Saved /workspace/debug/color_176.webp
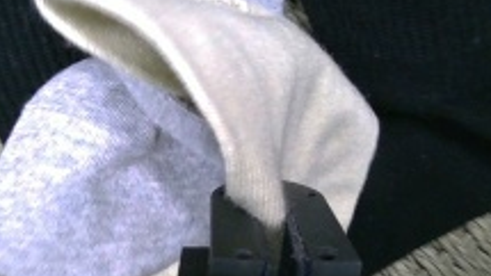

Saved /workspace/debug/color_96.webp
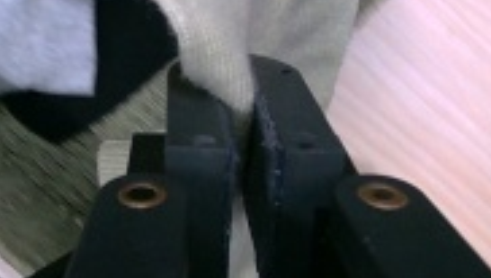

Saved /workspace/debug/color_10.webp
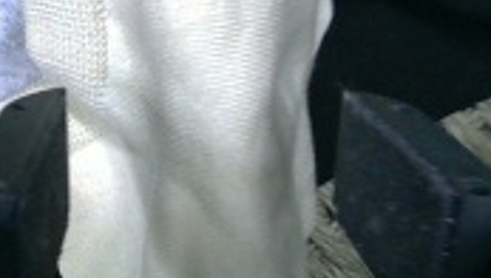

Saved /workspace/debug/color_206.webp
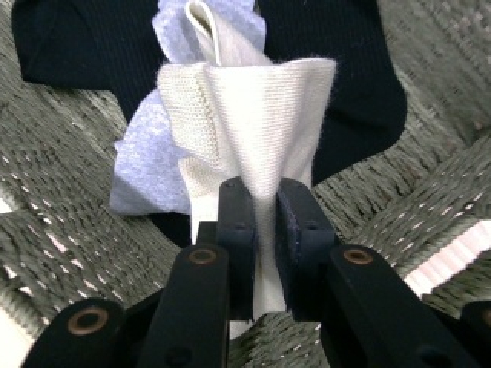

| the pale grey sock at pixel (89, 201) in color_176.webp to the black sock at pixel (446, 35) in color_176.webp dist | 4 inches |
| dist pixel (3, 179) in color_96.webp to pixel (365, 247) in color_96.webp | 11 inches |
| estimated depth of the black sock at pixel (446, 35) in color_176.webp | 6 inches |
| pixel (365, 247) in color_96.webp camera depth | 3 inches |
